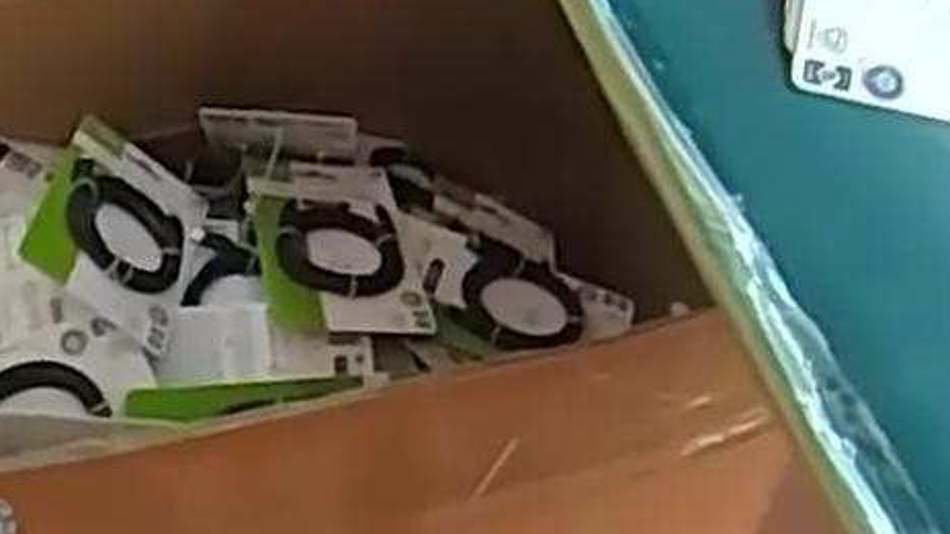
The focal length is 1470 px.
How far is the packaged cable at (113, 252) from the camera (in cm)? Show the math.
Edge pixels: (44, 179), (187, 286)
Physical size: about 11.0 cm
Size in pixels = sqrt((187 - 44)^2 + (286 - 179)^2) = 179 px
Distance from the camera = focal length * physical size / size in pixels = 1470 * 11.0 / 179 = 90.3 cm
